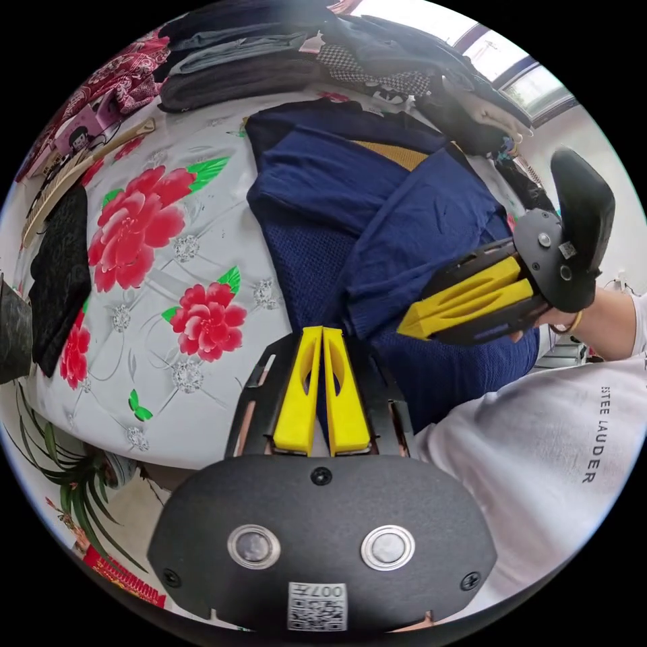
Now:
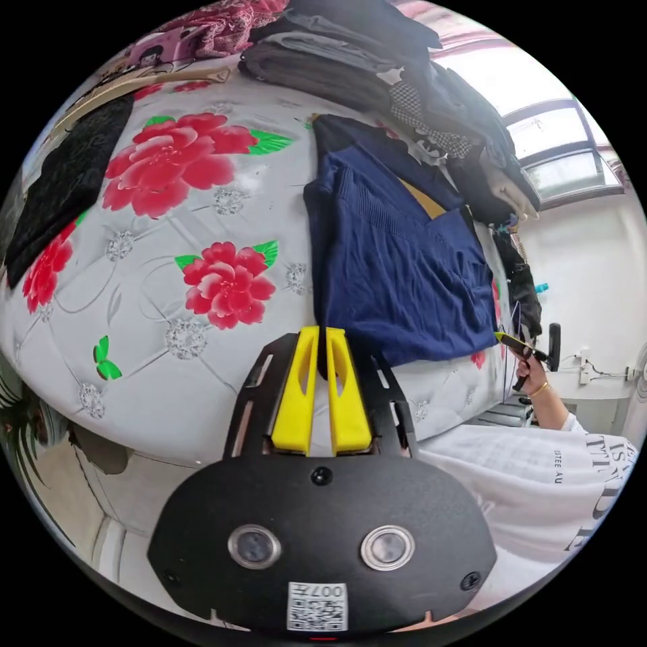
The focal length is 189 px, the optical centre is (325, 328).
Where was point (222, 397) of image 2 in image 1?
[227, 416]
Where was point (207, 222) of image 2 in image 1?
[176, 274]
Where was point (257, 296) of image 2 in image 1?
[233, 324]
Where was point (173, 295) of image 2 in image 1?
[169, 345]
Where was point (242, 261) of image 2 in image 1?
[212, 297]
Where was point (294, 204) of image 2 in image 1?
[244, 222]
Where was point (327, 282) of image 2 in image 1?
[291, 289]
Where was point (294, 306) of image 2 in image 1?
[268, 322]
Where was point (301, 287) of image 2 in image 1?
[271, 301]
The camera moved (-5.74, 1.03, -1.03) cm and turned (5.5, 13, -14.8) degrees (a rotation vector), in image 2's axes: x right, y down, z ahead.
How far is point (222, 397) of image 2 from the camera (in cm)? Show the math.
Same point in image 1: (227, 416)
Lens distortion: too large to triangulate
Estimated depth ≈ 12.1 cm
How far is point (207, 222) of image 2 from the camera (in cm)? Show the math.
Same point in image 1: (176, 274)
Lens distortion: too large to triangulate
Estimated depth ≈ 12.7 cm
